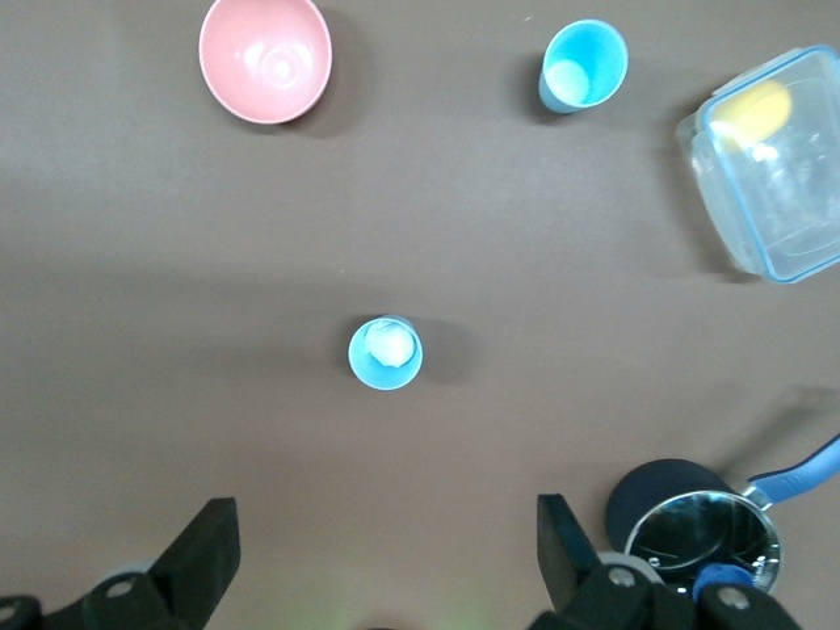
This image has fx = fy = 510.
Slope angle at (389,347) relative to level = 6 degrees
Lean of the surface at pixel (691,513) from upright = 75 degrees
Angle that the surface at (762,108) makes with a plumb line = 82 degrees
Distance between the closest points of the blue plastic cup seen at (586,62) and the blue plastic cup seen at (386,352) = 27cm
